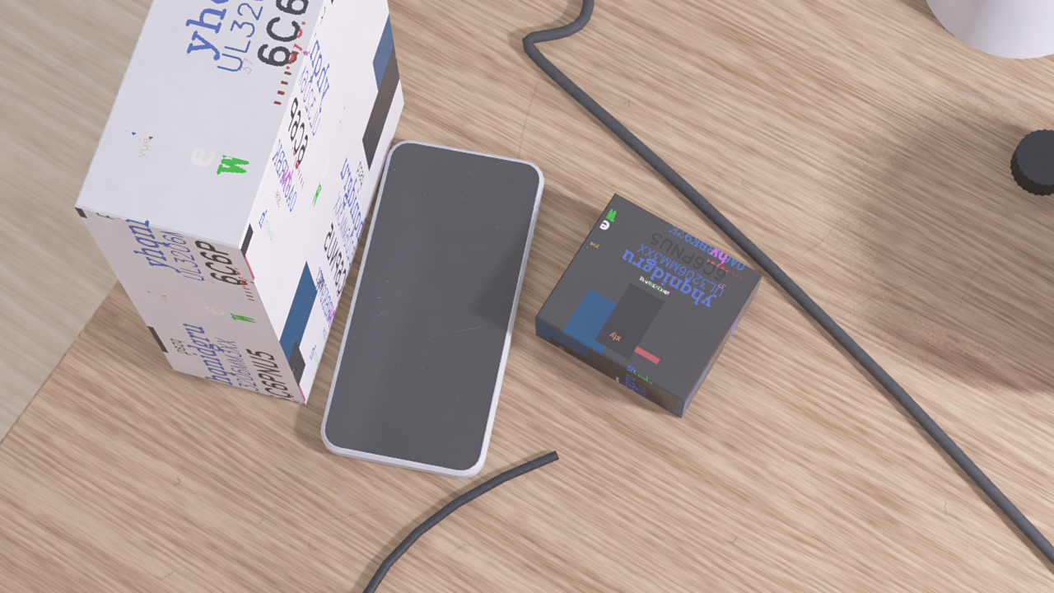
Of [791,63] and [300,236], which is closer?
[300,236]

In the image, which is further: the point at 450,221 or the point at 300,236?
the point at 450,221

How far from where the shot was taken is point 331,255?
84.4 cm

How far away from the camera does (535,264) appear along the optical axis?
0.893 m

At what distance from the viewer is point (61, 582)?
0.846 meters

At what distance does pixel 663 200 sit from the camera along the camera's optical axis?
35.55 inches

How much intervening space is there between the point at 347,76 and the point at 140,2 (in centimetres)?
117.0

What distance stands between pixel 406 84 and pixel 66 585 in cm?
28.1

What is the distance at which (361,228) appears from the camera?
0.896 meters

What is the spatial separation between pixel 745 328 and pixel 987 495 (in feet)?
0.427

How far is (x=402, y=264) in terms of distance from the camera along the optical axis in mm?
885

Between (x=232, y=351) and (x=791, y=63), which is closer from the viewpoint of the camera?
(x=232, y=351)

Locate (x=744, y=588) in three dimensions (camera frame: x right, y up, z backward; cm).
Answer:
(9.5, -12.7, -84.1)

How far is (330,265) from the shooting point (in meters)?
0.847

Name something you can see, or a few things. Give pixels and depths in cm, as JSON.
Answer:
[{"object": "phone", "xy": [433, 310], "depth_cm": 87.7}]

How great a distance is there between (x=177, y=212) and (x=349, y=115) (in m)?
0.136

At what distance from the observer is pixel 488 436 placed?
0.859 m

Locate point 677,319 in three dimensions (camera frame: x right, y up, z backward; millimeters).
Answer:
(66, -10, -855)
